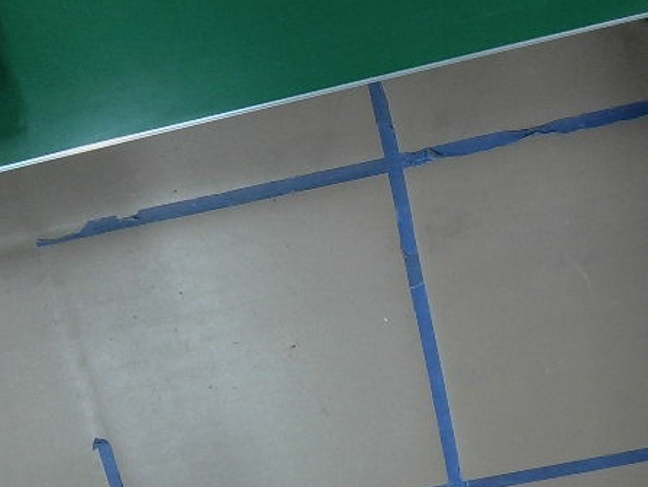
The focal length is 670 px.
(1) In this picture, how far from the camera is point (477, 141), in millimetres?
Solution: approx. 439 millimetres
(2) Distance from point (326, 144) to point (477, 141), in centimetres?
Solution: approx. 10 centimetres
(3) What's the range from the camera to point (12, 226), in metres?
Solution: approx. 0.48 metres
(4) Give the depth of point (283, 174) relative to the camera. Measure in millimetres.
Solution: approx. 454 millimetres
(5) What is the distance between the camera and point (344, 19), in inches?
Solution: approx. 14 inches
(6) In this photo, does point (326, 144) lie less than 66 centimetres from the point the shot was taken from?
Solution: yes
